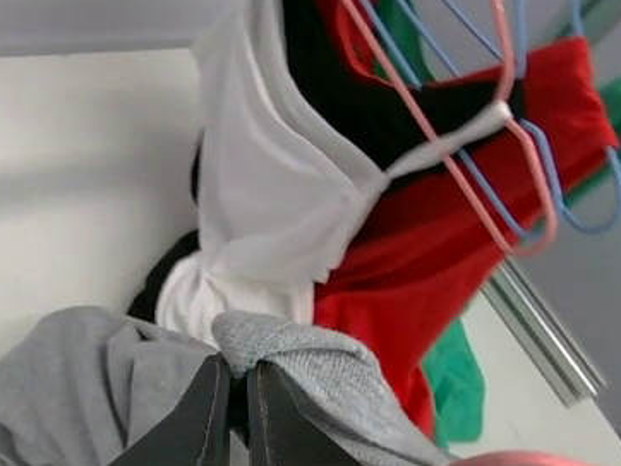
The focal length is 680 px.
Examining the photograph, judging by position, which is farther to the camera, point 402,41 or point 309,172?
point 402,41

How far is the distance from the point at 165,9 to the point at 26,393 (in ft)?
1.710

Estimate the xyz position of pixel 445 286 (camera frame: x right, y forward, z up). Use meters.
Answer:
(0.092, 0.473, -0.038)

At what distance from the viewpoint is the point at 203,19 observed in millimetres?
853

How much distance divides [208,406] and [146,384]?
0.350 metres

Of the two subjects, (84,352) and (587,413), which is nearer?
(84,352)

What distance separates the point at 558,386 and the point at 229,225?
1.458ft

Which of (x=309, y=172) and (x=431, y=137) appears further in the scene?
(x=309, y=172)

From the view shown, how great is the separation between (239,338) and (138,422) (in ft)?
1.059

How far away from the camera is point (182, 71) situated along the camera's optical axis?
0.807 meters

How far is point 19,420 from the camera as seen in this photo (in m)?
0.439

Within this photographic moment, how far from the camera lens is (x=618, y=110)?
1.311 ft

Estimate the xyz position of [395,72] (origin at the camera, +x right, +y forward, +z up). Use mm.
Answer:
(50, 426, 97)

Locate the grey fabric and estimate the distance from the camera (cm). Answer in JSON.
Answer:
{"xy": [81, 386], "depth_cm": 43.5}

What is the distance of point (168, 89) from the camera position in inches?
30.55

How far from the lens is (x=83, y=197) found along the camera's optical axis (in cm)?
62.8

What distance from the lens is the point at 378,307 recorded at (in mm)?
512

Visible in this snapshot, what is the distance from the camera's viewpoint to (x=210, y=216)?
21.95 inches
